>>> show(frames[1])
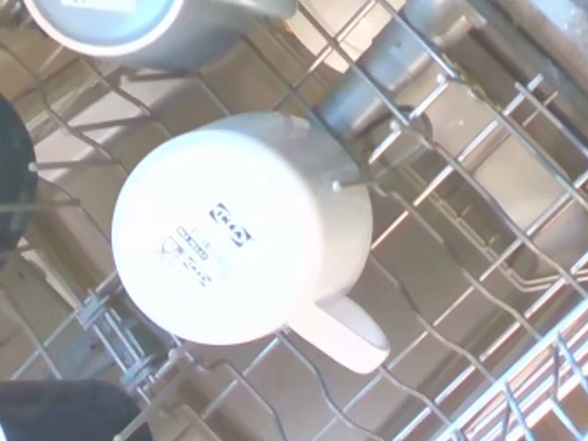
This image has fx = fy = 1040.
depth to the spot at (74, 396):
521 millimetres
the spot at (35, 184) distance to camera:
573 millimetres
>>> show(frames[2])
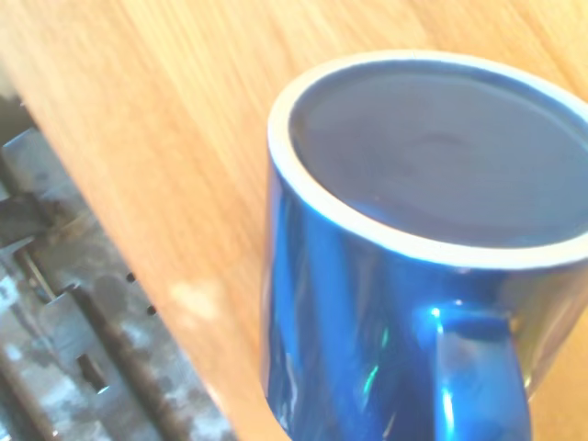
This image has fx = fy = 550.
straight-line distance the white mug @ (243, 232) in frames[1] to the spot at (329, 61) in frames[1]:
138 millimetres
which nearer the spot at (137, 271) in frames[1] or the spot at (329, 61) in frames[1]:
the spot at (137, 271) in frames[1]
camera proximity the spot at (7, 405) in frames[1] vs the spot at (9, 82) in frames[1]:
the spot at (7, 405) in frames[1]
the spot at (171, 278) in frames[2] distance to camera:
197 millimetres
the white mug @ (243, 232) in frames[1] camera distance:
433 millimetres
